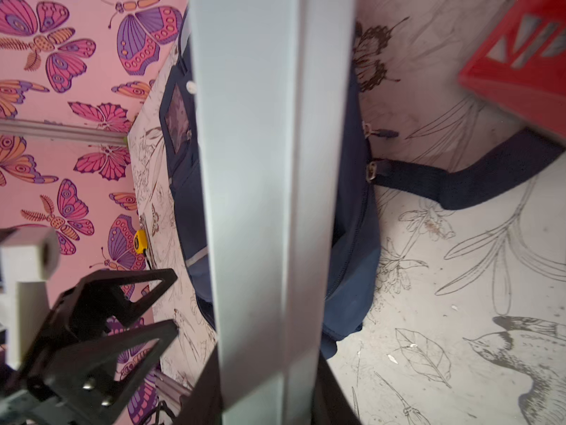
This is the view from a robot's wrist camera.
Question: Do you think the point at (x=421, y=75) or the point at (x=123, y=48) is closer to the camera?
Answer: point at (x=421, y=75)

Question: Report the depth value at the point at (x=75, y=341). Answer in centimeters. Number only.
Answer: 17.7

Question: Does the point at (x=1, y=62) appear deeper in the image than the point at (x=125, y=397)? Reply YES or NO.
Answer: YES

